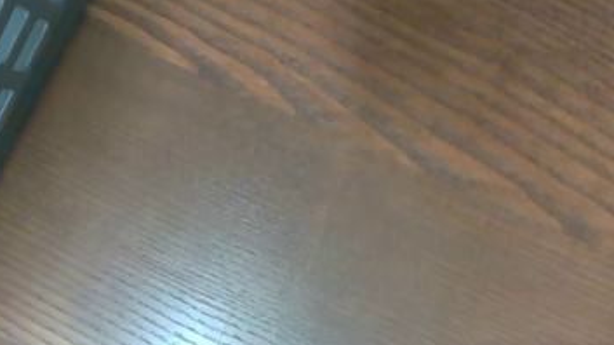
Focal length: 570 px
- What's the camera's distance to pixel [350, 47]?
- approximately 316 millimeters
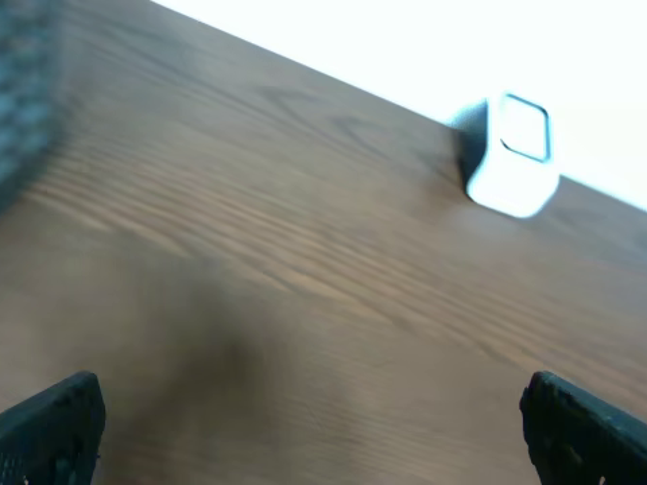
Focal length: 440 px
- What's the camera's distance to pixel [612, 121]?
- approximately 582 millimeters
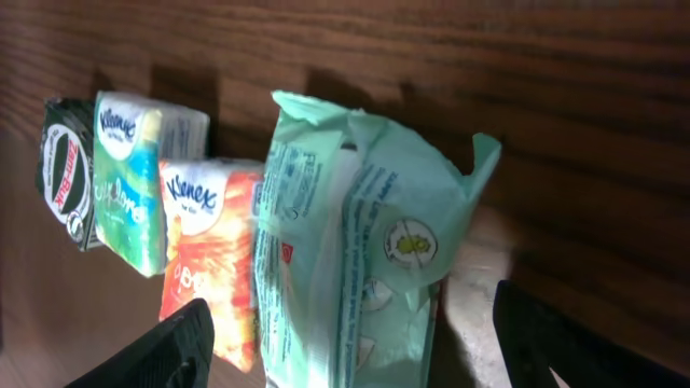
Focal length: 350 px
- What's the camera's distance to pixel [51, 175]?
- approximately 198 millimeters
